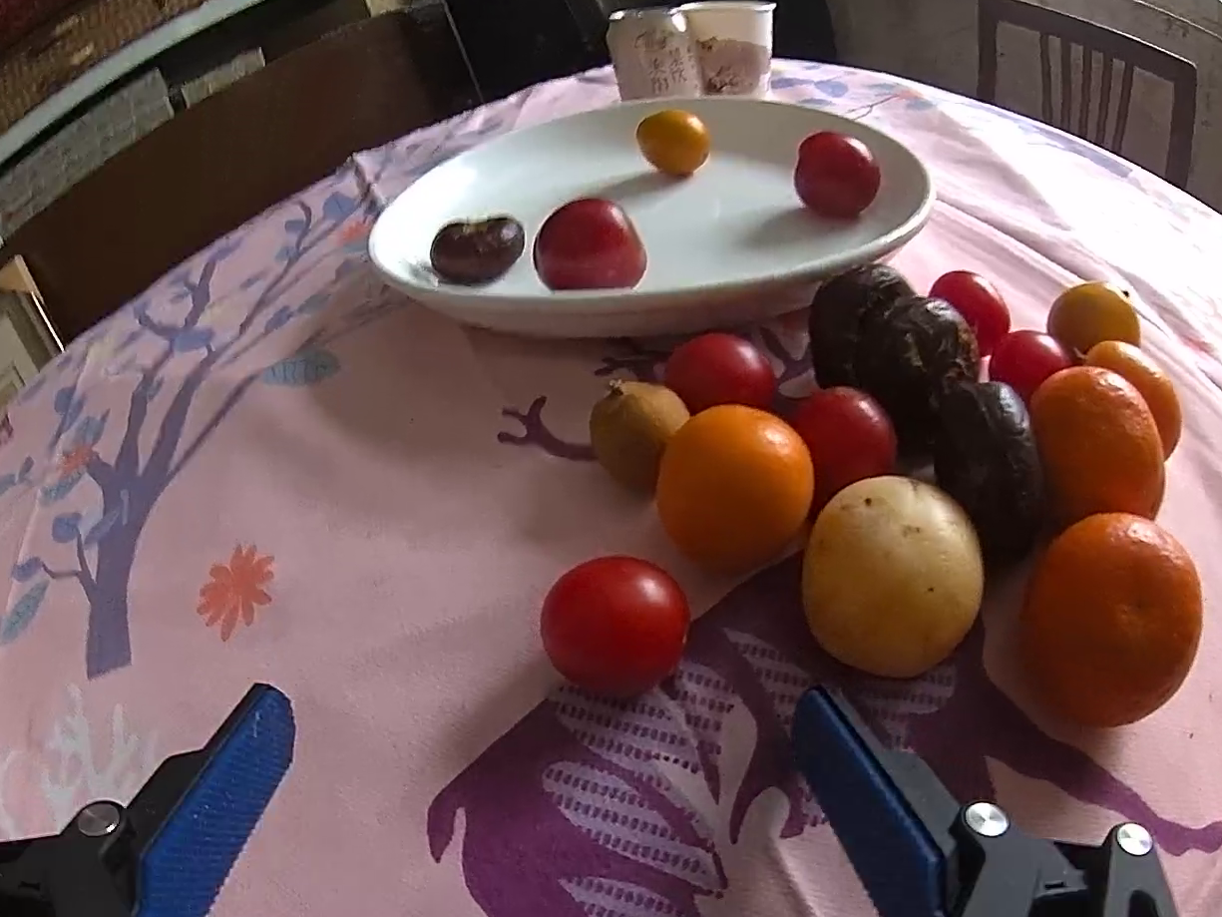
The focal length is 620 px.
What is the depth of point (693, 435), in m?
0.130
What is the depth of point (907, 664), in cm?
10.5
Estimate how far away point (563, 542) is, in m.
0.162
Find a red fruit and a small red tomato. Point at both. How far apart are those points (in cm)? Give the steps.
Red fruit: pixel (587, 247), depth: about 19.1 cm
Small red tomato: pixel (613, 622), depth: about 11.8 cm
Offset across the image: about 11.1 cm
Depth offset = 19.1 - 11.8 = 7.3 cm
Total distance = sqrt(offset across the image^2 + depth offset^2) = sqrt(11.1^2 + 7.3^2) = 13.3 cm
